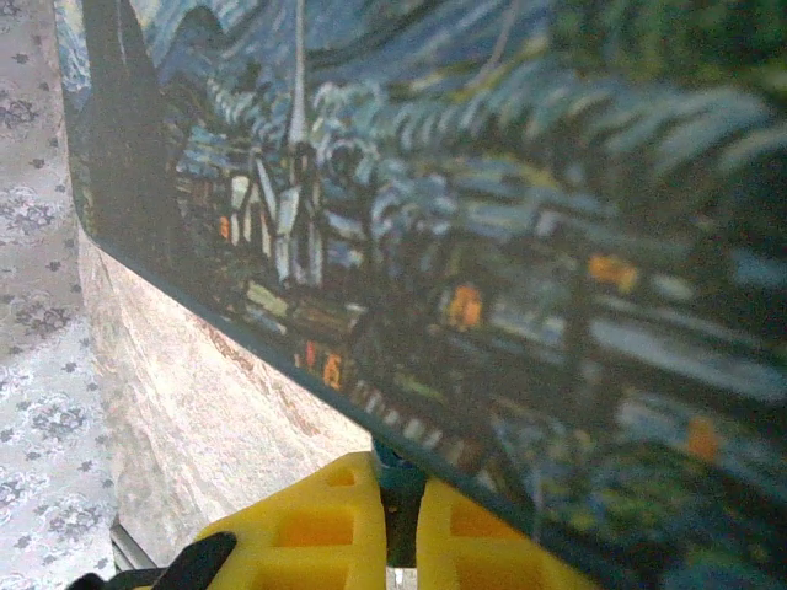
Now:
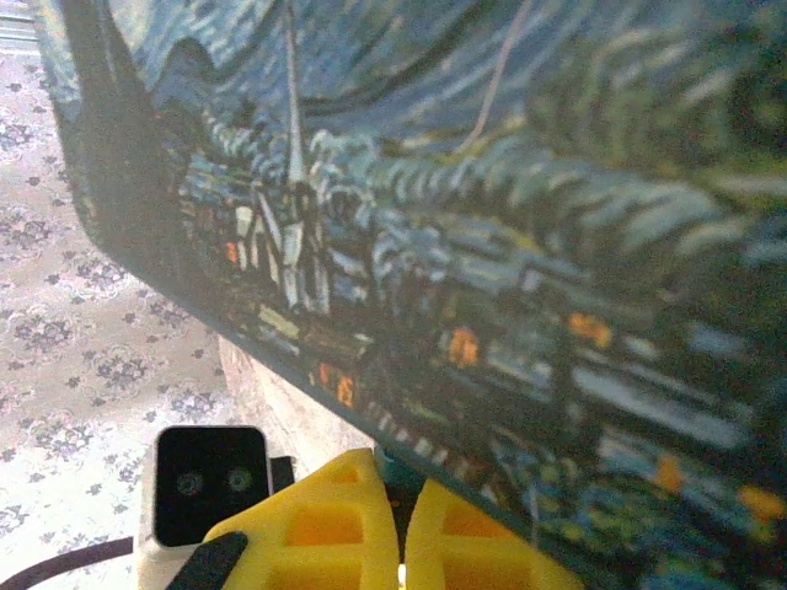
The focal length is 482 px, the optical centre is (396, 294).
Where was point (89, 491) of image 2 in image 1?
out of view
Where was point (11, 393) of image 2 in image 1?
out of view
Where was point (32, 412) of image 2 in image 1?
out of view
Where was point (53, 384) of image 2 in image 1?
out of view
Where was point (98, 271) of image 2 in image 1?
out of view
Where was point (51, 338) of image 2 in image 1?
out of view
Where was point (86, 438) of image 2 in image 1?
out of view
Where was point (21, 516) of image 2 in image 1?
out of view
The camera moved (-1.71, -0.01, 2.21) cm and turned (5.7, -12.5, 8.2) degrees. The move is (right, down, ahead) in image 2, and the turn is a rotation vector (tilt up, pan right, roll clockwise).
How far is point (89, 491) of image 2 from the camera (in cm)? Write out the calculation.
Same point in image 1: out of view, so can't triangulate
Estimated depth: about 49.5 cm
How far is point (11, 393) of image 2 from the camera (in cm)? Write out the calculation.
Same point in image 1: out of view, so can't triangulate
Estimated depth: about 48.1 cm
